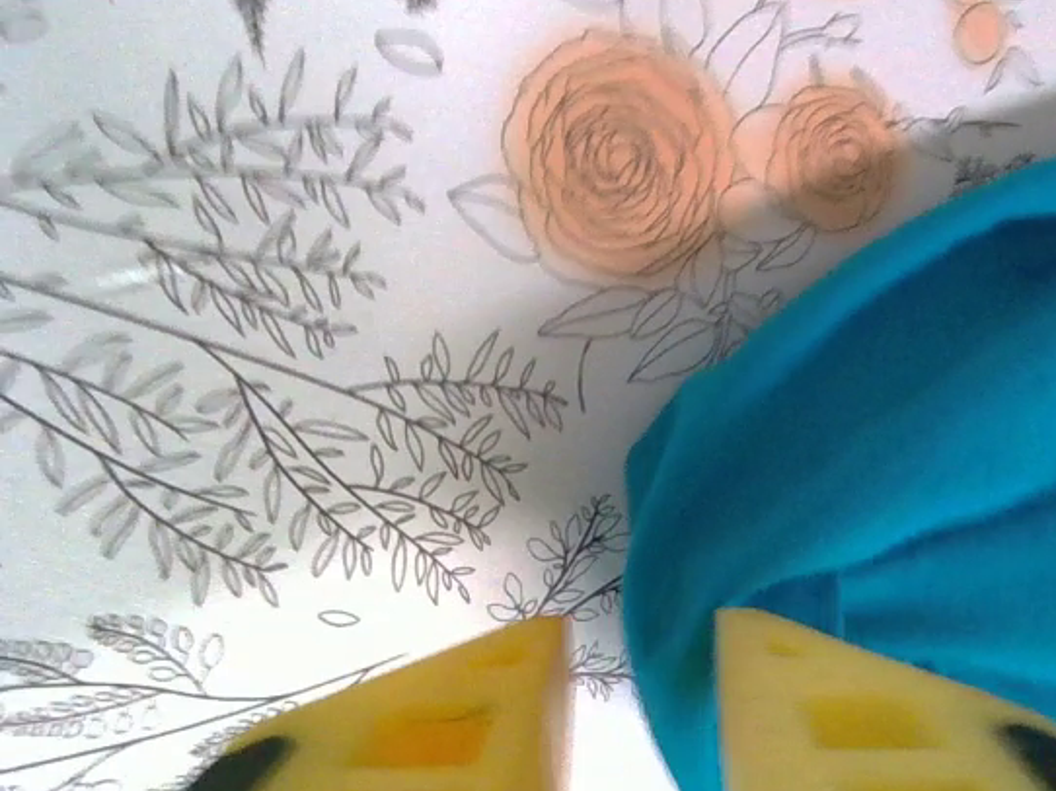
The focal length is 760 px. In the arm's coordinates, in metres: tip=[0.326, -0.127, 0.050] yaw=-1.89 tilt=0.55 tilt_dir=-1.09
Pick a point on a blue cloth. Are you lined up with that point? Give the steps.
Blue cloth: pixel (967, 464)
Spot straight below the gripper: (559, 567)
Error right in the picture ~ 0.056 m
Error up in the picture ~ 0.019 m
Picture right, in the arm's axes = (cos(yaw), sin(yaw)) = (cos(-1.89), sin(-1.89)) = (-0.314, -0.949)
Picture up, in the arm's axes = (-sin(yaw), cos(yaw)) = (0.949, -0.314)
Move = error right * picture right + error up * picture up = 0.056 * (-0.314, -0.949) + 0.019 * (0.949, -0.314) = (0.000, -0.059) m
Goal = tip + move = (0.326, -0.127) + (0.000, -0.059) = (0.326, -0.186) m
Length of the move = sqrt(0.000**2 + (-0.059)**2) = 0.059 m
Lined up (within 0.02 m)? 0.059 >= 0.02, so no
